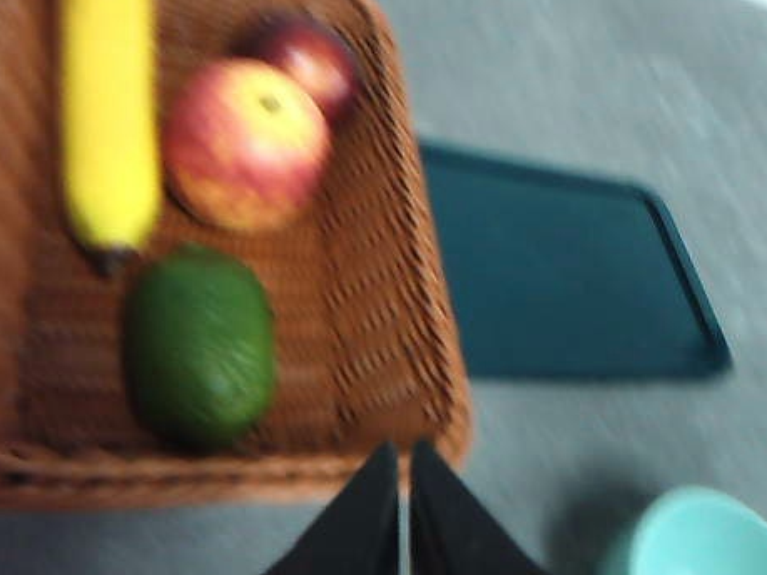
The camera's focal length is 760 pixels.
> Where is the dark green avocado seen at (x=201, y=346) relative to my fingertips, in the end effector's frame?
Shift 7.3 centimetres to the left, 4.5 centimetres down and 13.9 centimetres forward.
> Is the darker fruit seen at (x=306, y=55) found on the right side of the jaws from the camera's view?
No.
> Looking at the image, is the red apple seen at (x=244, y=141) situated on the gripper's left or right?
For the red apple seen at (x=244, y=141), it's left.
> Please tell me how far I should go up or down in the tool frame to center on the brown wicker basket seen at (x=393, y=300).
Shift 5.7 centimetres down.
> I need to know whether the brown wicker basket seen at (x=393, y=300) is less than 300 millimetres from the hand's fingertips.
Yes.
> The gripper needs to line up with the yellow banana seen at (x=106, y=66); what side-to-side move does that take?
It's 12.7 centimetres to the left.
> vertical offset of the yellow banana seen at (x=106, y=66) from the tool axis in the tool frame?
The up/down move of the end effector in its own frame that lines it up with the yellow banana seen at (x=106, y=66) is 4.4 centimetres up.
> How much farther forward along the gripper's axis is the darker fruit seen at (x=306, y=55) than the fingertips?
26.7 centimetres more.
